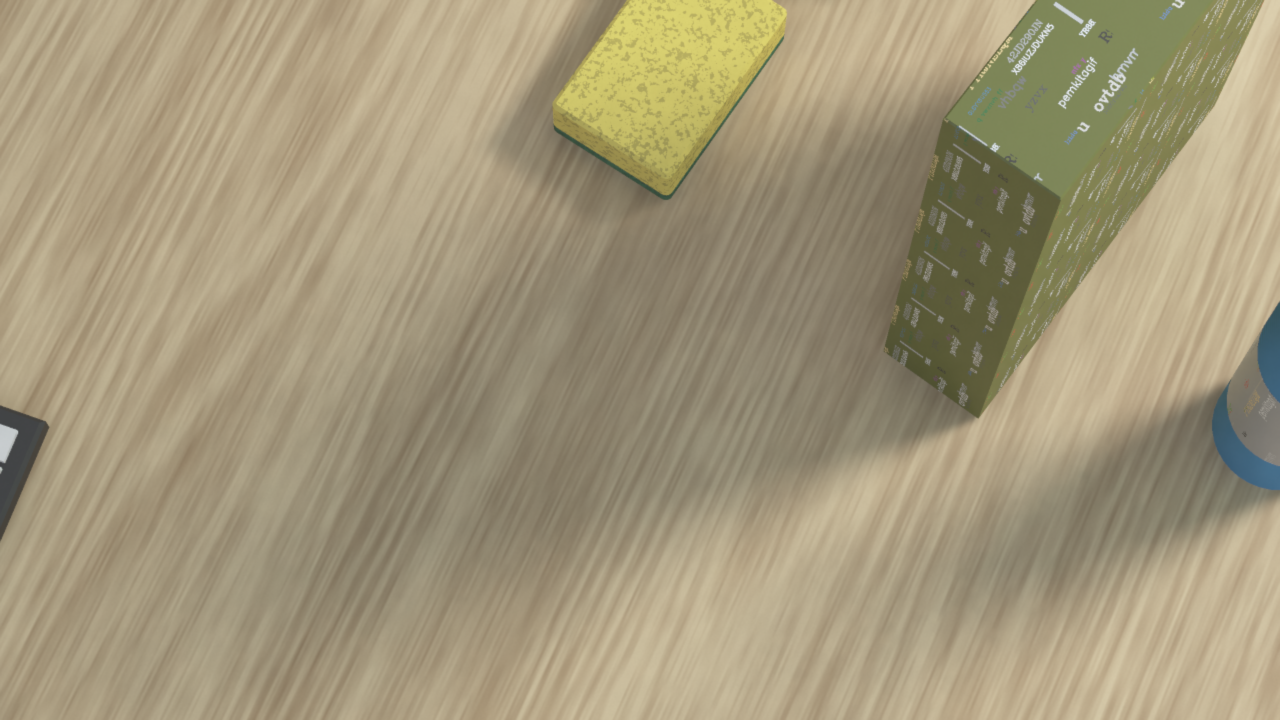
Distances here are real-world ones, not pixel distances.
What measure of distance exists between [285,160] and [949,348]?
0.338 metres

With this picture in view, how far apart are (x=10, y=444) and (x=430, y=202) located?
22.9 cm

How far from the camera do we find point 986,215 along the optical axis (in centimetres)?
129.9

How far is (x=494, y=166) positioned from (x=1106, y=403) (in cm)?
31.3

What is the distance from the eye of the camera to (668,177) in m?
1.528

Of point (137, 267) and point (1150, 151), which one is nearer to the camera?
point (1150, 151)

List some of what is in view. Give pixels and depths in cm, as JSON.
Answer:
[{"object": "sponge", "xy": [666, 83], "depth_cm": 154.0}]

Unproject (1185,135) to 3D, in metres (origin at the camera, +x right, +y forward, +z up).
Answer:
(0.258, 1.534, 0.106)

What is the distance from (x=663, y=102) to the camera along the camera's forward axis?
153.7cm

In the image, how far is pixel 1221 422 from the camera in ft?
4.930

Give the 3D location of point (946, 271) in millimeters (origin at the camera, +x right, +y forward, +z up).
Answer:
(131, 1385, 38)

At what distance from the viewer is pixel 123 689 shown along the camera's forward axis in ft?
4.879

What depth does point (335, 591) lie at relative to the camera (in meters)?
1.501

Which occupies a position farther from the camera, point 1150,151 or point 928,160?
point 928,160

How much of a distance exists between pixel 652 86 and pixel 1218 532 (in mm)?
338

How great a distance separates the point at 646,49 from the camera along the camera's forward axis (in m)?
1.545

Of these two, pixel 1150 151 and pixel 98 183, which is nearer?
pixel 1150 151

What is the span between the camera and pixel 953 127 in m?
1.245
